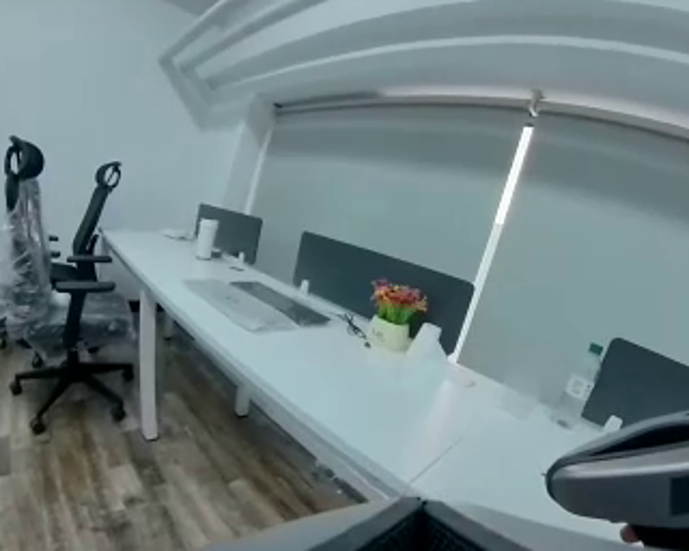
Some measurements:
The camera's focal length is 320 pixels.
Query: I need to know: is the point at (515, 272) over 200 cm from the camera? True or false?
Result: false
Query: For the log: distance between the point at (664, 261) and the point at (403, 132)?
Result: The direct distance between the point at (664, 261) and the point at (403, 132) works out to 124.1 cm.
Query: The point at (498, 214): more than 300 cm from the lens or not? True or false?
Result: false
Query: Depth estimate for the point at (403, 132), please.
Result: In this image, the depth of the point at (403, 132) is roughly 154.1 cm.
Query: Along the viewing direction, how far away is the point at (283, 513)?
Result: The point at (283, 513) is at a depth of 103.8 cm.
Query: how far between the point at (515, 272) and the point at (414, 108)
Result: The actual distance between the point at (515, 272) and the point at (414, 108) is close to 94.6 cm.
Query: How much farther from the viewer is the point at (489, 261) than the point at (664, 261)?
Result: The depth offset of the point at (489, 261) relative to the point at (664, 261) is 43.2 cm.
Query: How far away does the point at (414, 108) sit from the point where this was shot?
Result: From the viewpoint of this photo, the point at (414, 108) is 151.6 cm away.
